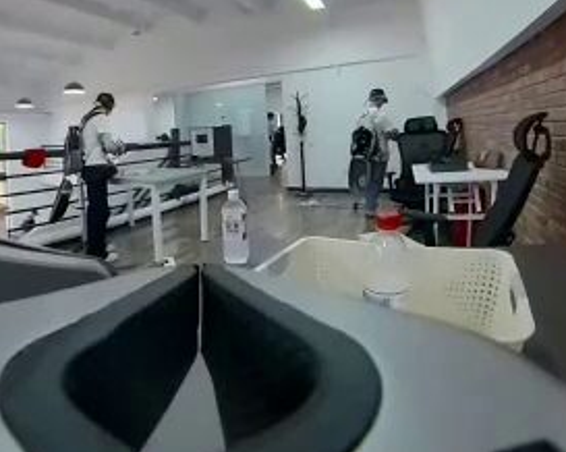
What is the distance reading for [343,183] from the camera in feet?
17.582

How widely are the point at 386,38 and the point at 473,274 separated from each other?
16.574 feet

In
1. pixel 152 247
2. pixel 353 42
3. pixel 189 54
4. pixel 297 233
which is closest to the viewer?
pixel 152 247

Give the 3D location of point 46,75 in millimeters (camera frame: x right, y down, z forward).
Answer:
(-4645, -2705, 4490)

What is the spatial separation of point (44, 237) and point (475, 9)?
422.5cm

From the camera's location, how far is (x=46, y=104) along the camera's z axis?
455.9 centimetres

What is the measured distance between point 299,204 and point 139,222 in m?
2.356

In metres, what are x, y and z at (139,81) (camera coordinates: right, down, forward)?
(-3.000, -2.951, 5.630)

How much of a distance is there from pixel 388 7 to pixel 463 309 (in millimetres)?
5262

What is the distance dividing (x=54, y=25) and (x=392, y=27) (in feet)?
20.041

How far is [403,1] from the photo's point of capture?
4108 mm

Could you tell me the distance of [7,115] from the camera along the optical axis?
13.680 ft

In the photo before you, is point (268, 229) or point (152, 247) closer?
point (152, 247)

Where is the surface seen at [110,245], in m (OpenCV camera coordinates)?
(-1.753, 0.297, 3.043)

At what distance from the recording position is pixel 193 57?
5.364m

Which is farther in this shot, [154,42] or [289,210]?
[154,42]

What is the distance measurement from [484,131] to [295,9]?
4.001 meters

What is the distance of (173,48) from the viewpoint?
540.6 centimetres

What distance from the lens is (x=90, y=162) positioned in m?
2.419

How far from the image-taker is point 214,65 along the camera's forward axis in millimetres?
5339

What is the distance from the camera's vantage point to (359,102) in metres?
4.873

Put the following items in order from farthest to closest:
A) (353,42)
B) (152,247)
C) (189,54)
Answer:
(189,54) → (353,42) → (152,247)
